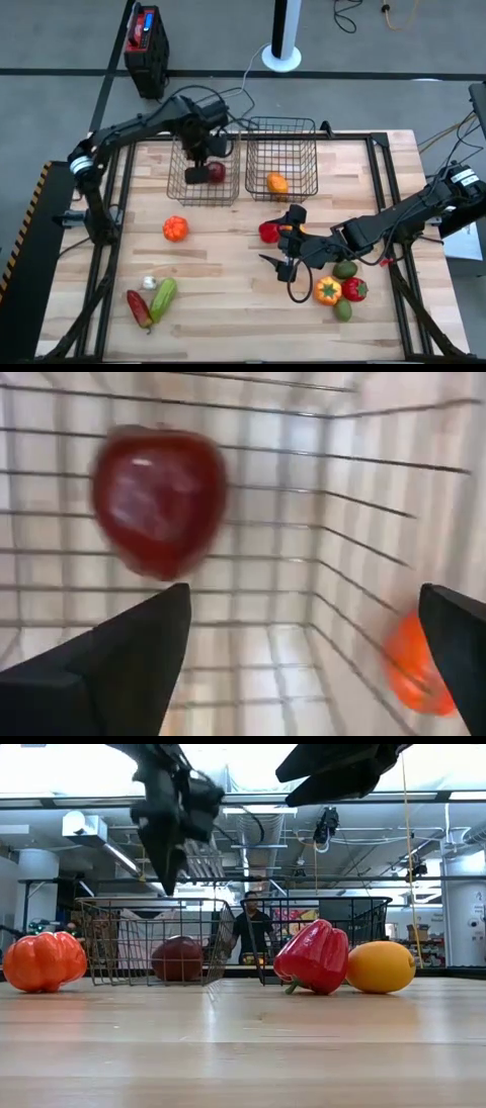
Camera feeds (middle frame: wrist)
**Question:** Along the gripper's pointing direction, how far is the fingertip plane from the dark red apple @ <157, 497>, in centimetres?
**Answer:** About 7.5 cm

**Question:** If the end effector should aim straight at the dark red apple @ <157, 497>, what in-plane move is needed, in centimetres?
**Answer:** Left by 6.6 cm, then up by 1.2 cm

